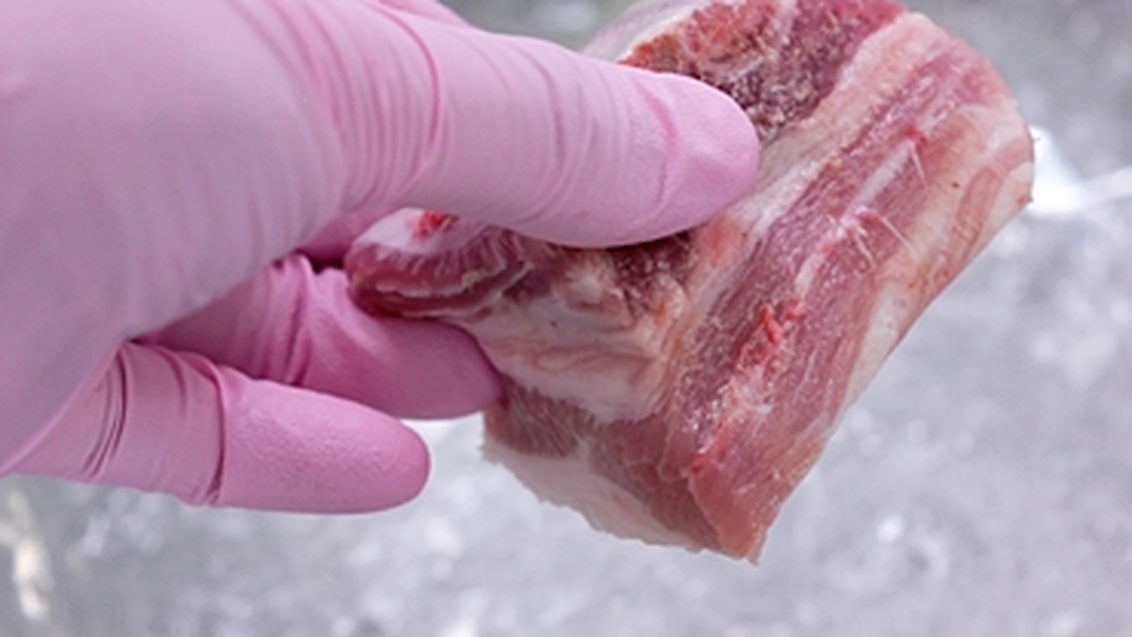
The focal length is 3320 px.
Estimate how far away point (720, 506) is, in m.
0.399
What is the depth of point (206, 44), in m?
0.351
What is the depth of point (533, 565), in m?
0.484
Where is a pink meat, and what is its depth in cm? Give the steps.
Location: (738, 289)
Endpoints: (500, 460), (977, 56)
Apparent size = √((977 - 500)² + (460 - 56)²) = 625 px
True size ≈ 7.7 cm
Distance = focal length × true size / apparent size = 3320 × 7.7 / 625 = 40.9 cm
